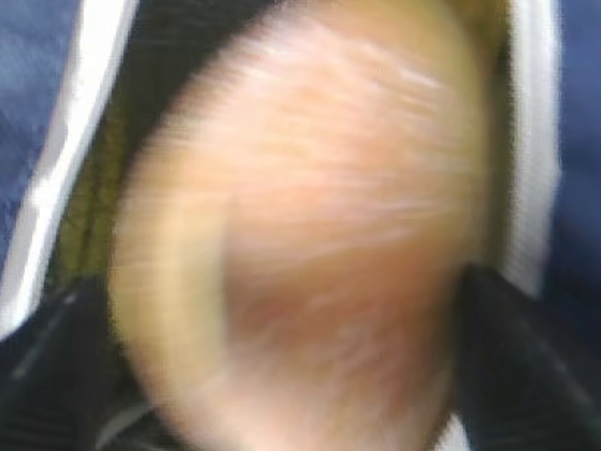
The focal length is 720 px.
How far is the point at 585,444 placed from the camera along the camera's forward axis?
77mm

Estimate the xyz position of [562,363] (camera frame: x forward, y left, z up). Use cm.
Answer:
(8.9, -3.1, -1.6)

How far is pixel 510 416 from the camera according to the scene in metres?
0.099

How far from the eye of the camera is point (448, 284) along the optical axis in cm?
11.5

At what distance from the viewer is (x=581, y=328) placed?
0.115m

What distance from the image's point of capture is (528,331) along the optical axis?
3.79 inches

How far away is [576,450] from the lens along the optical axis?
0.079m

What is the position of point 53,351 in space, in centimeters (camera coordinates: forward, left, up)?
(9.4, 3.2, -1.6)

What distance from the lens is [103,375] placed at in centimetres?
11.6

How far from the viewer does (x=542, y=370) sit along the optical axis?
0.089 metres

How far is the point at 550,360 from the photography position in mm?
90
